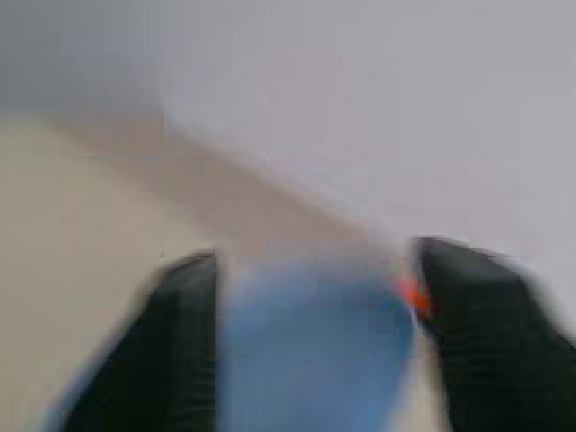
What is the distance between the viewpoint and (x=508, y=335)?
0.240 ft

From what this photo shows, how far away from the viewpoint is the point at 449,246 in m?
0.10

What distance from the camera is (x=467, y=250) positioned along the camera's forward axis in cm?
9.5

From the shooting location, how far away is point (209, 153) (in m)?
0.85

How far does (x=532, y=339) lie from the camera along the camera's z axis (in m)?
0.07

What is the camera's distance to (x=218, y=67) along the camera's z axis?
0.82 m
